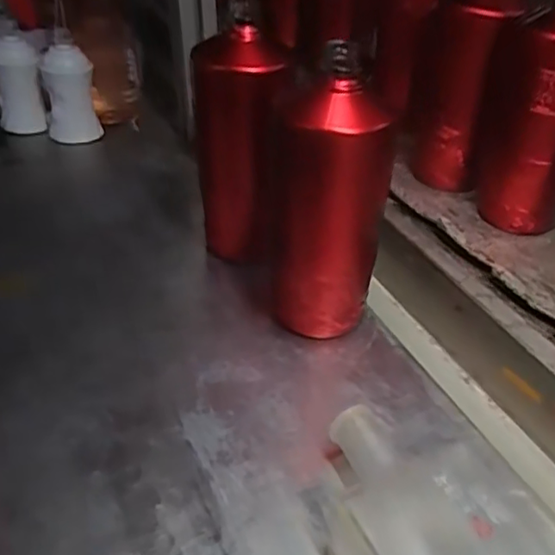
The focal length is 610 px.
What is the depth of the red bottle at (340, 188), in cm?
44.7
